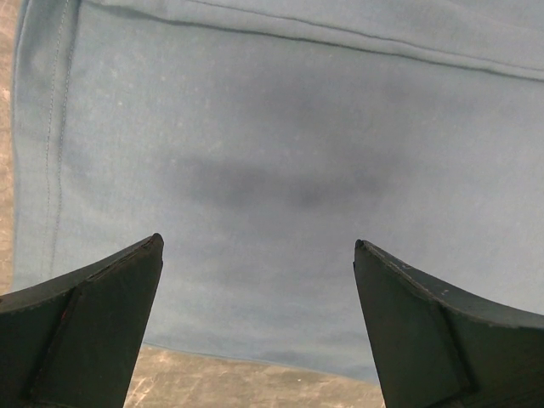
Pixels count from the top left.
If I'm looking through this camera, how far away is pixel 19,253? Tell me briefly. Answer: Pixel 19,253 appears at a camera distance of 8.8 in.
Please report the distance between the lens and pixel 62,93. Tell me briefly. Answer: The distance from the camera to pixel 62,93 is 7.4 in.
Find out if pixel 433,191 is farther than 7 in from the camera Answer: Yes
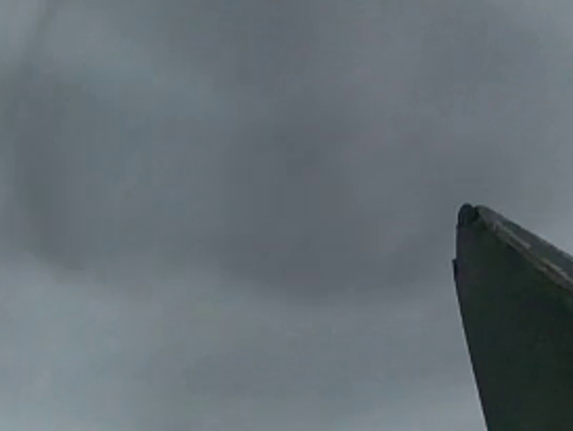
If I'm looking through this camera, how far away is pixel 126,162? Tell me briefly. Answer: Pixel 126,162 appears at a camera distance of 6.8 in.
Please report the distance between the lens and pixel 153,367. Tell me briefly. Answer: The distance from the camera to pixel 153,367 is 7.8 in.
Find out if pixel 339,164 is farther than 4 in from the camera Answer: Yes
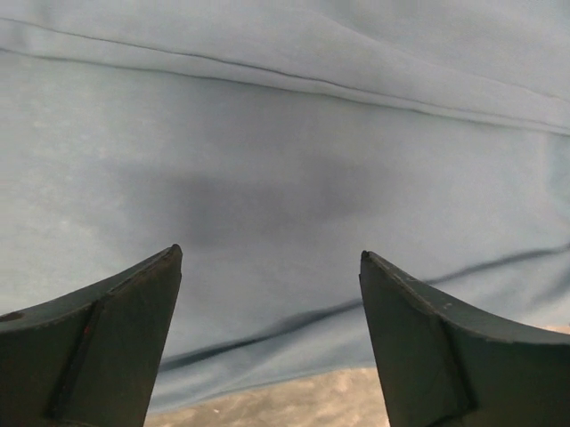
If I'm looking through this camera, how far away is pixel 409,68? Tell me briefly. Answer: Pixel 409,68 appears at a camera distance of 7.4 in.
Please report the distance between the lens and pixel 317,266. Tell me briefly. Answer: The distance from the camera to pixel 317,266 is 8.7 in.
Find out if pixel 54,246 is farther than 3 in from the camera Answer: Yes
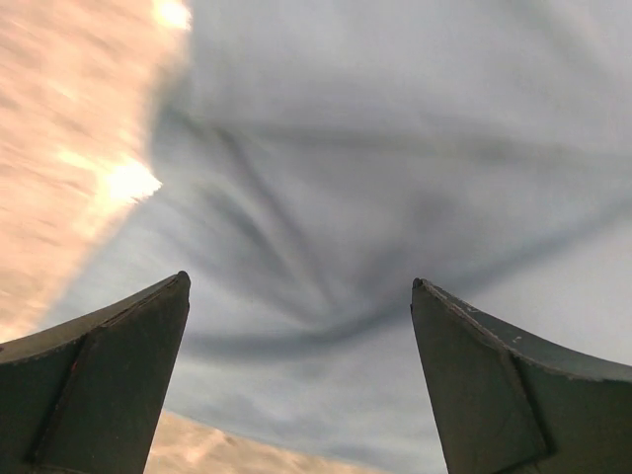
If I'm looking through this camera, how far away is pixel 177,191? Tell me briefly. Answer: Pixel 177,191 appears at a camera distance of 7.4 in.
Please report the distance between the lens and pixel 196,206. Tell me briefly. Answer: The distance from the camera to pixel 196,206 is 7.6 in.
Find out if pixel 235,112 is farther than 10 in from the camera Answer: No
